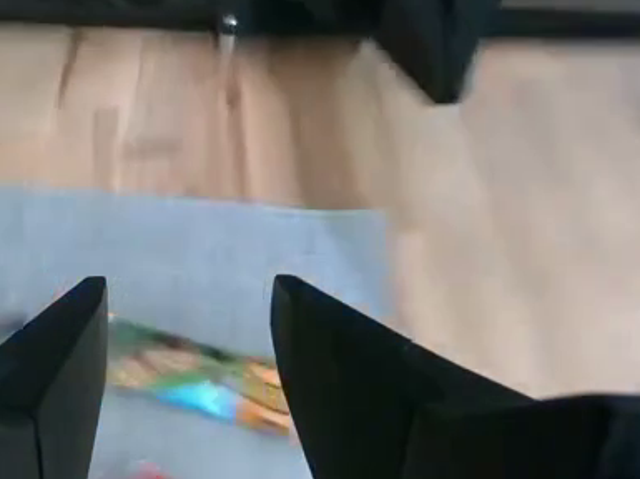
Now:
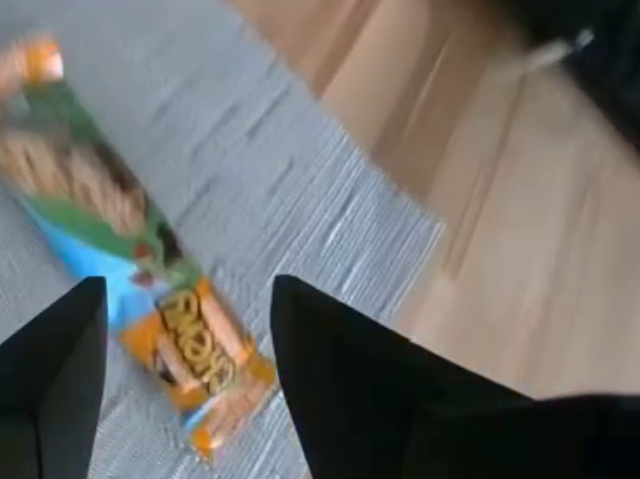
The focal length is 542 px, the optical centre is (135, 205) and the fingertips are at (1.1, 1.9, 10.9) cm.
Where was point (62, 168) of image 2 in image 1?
[143, 362]
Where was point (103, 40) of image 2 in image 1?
[118, 275]
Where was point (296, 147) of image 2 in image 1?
[259, 239]
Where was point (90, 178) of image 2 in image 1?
[163, 359]
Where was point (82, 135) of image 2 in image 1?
[144, 341]
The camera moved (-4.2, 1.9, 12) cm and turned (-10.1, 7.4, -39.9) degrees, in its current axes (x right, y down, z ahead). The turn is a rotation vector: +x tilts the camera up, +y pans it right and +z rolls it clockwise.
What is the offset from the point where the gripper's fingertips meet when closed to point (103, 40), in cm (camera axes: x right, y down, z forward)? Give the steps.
Same point in image 1: (118, 275)
Lens distortion: small
Without the rotation = (118, 275) rotated by (10.1, -7.4, 39.9) degrees = (43, 136)
Disparity in y = 136 - 40 = 96 px
Pixels from centre = 136 - 205 = -69 px
Depth = (focal length · move down - pixels from centre · move ahead) / disparity = (542 · 1.9 - (-69) · 12) / 96 = (1029.8 - (-828)) / 96 = 1857.8 / 96 = 19.4 cm
Right of the camera = (x - centre x) · depth / focal length = (103 - 135) · 19.4 / 542 = -1.1 cm
Down from the camera = (y - centre y) · depth / focal length = (40 - 205) · 19.4 / 542 = -5.9 cm
Offset = (right, down, depth) - fingertips = (-1.1, -5.9, 19.4) - (1.1, 1.9, 10.9) = (-2.2, -7.8, 8.5) cm
Is that point where the fingertips would close? no
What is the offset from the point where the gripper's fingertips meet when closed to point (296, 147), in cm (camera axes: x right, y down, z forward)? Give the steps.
Same point in image 1: (259, 239)
Lens distortion: small
Without the rotation = (259, 239) rotated by (10.1, -7.4, 39.9) degrees = (174, 198)
Disparity in x = 174 - 296 = -122 px
Pixels from centre = 174 - 135 = 39 px
Depth = (focal length · move right - pixels from centre · move ahead) / disparity = (542 · (-4.2) - 39 · 12) / (-122) = (-2276.4 - 468) / (-122) = -2744.4 / (-122) = 22.5 cm
Right of the camera = (x - centre x) · depth / focal length = (296 - 135) · 22.5 / 542 = 6.7 cm
Down from the camera = (y - centre y) · depth / focal length = (147 - 205) · 22.5 / 542 = -2.4 cm
Offset = (right, down, depth) - fingertips = (6.7, -2.4, 22.5) - (1.1, 1.9, 10.9) = (5.6, -4.3, 11.6) cm
Is that point where the fingertips would close? no
